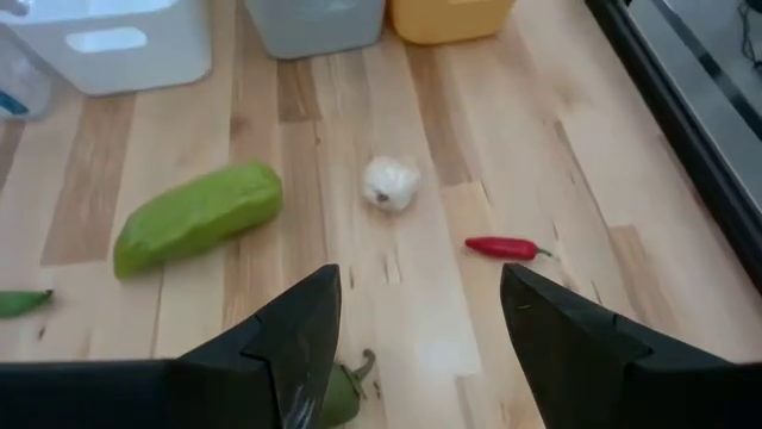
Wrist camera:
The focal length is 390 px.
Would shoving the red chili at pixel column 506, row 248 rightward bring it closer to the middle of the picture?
No.

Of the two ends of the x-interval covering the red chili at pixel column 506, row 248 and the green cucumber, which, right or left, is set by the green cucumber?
Left.

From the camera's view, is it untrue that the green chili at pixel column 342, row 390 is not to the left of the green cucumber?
No.

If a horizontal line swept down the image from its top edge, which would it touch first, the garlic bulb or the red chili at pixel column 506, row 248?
The garlic bulb.

